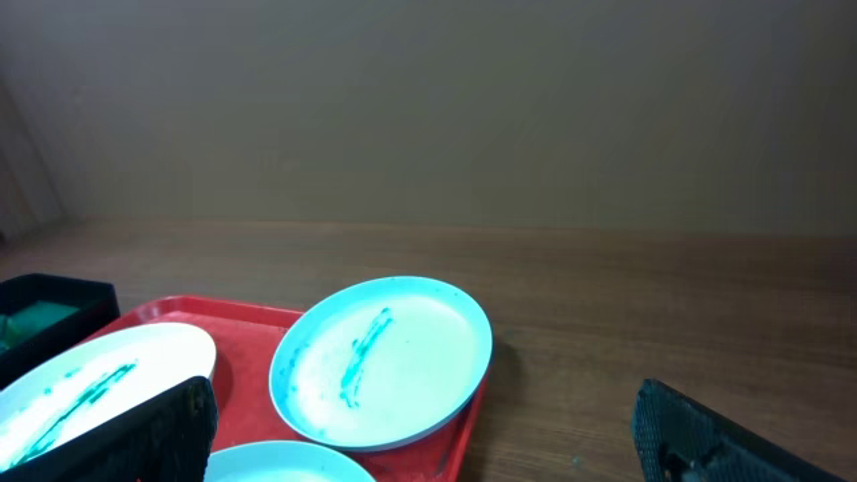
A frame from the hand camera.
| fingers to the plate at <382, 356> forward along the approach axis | 22.3 cm. |
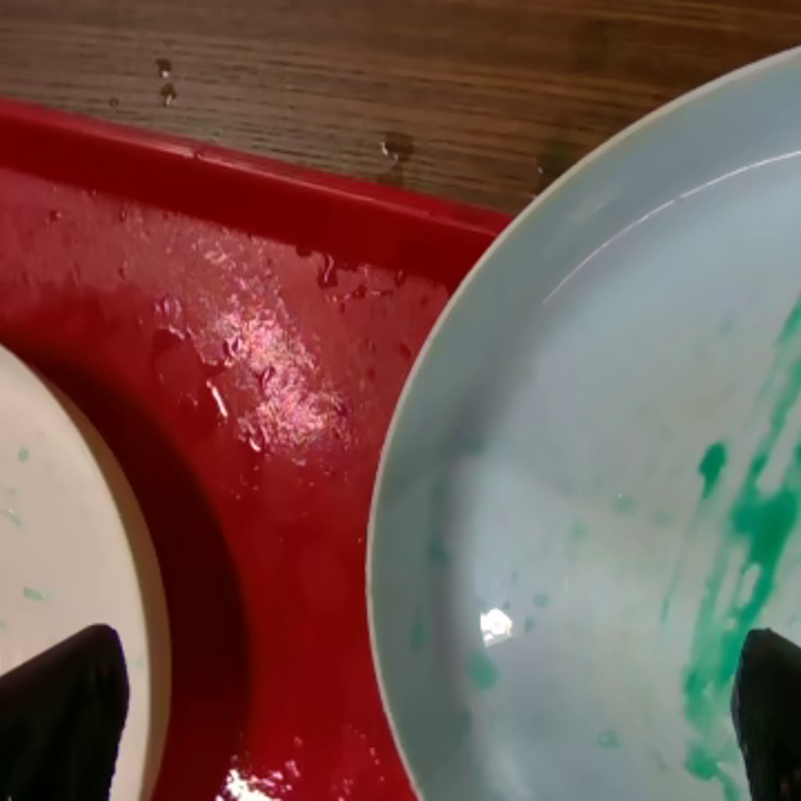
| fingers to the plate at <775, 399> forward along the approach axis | 4.6 cm. |
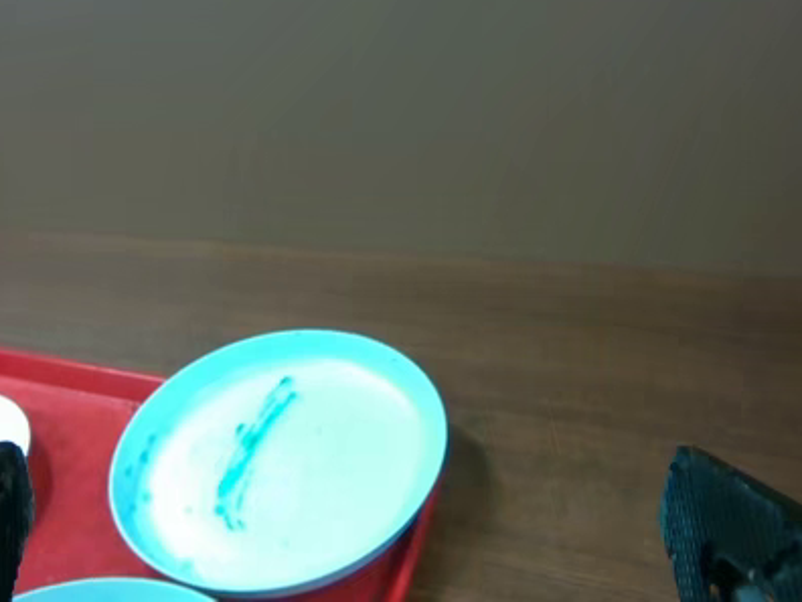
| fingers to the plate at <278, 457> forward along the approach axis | 21.2 cm. |
